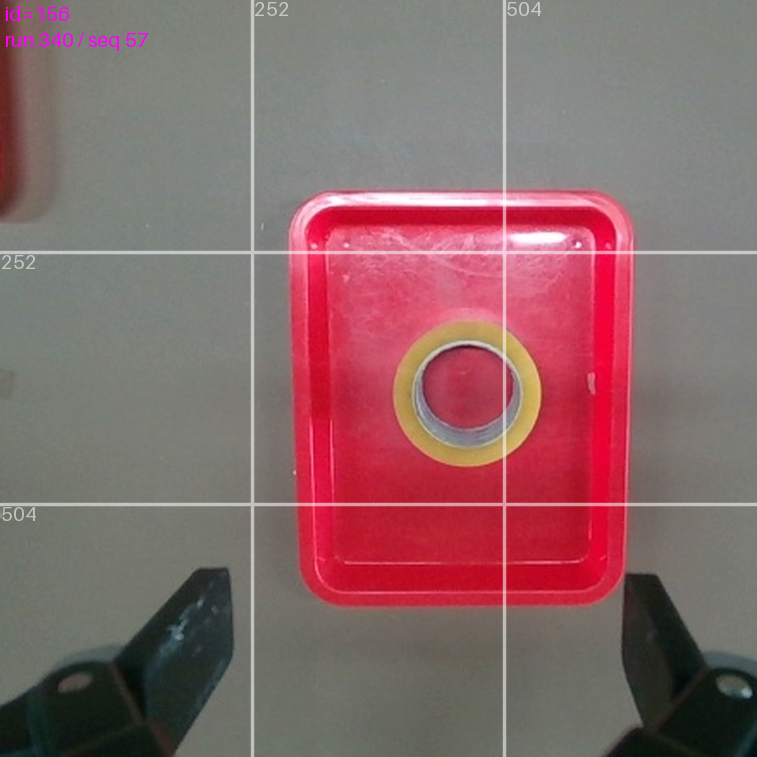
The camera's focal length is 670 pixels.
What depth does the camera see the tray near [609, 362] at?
0.54 m.
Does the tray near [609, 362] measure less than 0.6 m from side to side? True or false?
True.
